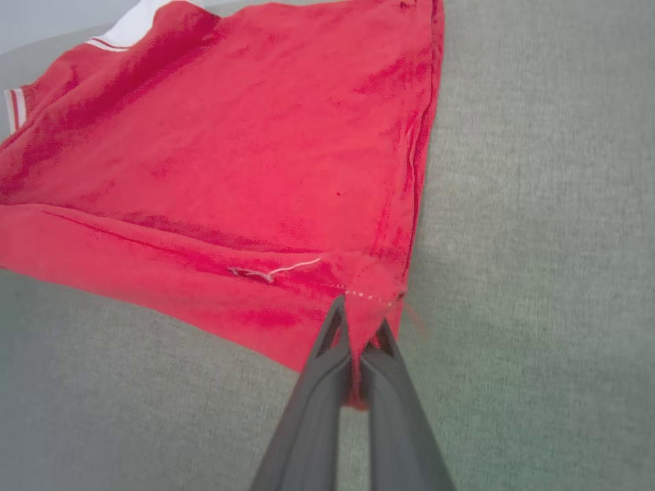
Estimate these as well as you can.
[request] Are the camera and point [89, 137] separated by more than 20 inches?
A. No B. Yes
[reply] A
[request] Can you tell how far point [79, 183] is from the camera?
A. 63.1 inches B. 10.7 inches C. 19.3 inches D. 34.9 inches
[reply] B
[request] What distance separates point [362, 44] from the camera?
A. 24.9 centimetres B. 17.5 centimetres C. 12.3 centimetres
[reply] A
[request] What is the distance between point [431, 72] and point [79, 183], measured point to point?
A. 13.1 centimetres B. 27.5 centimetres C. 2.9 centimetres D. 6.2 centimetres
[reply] B
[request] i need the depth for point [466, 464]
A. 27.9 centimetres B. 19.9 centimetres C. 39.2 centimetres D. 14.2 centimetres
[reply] D
